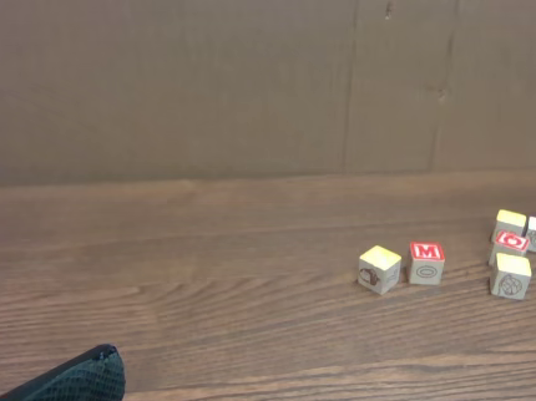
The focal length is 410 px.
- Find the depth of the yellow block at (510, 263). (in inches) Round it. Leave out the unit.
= 15
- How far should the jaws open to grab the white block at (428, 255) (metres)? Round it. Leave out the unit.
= 0.03
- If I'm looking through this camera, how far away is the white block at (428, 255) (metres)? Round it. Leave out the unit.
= 0.39
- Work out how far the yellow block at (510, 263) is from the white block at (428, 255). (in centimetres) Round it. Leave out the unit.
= 8
